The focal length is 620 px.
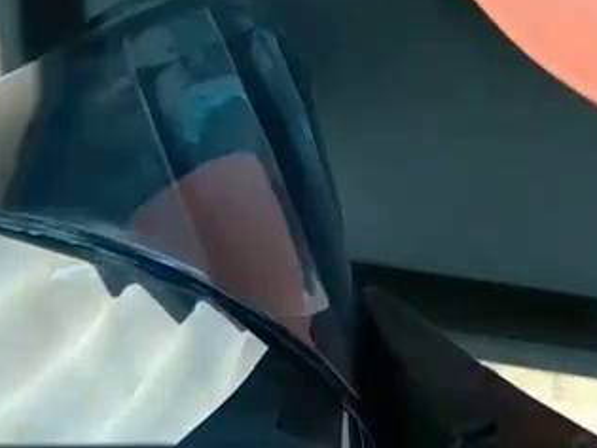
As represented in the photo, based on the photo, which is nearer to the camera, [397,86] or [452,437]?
[452,437]

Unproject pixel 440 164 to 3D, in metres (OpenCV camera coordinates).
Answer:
(0.048, -0.020, 0.208)

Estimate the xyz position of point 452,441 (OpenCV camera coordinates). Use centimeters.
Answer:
(1.4, 2.0, 5.8)

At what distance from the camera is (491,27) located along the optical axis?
7.38 inches

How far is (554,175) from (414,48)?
0.064 metres

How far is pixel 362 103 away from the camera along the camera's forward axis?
201 millimetres

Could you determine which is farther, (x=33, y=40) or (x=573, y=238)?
(x=573, y=238)

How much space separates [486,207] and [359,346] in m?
0.139

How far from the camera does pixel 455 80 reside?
7.69 inches

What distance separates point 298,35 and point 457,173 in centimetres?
7.0

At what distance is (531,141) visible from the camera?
0.660ft

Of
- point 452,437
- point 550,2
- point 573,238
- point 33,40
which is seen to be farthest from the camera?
point 573,238

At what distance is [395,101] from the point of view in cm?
20.0

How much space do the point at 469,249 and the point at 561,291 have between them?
39 mm

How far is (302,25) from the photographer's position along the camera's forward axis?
193mm

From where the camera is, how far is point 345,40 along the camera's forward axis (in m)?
0.193

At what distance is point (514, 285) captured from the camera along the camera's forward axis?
22.7cm

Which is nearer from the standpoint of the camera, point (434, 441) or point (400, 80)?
point (434, 441)

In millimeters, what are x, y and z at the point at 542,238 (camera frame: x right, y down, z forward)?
(86, 5, 216)

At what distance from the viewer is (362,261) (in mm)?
228

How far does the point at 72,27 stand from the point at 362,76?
0.307 feet

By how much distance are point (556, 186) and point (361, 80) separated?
0.075 m

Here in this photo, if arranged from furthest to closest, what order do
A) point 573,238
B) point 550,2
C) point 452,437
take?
point 573,238 > point 550,2 > point 452,437
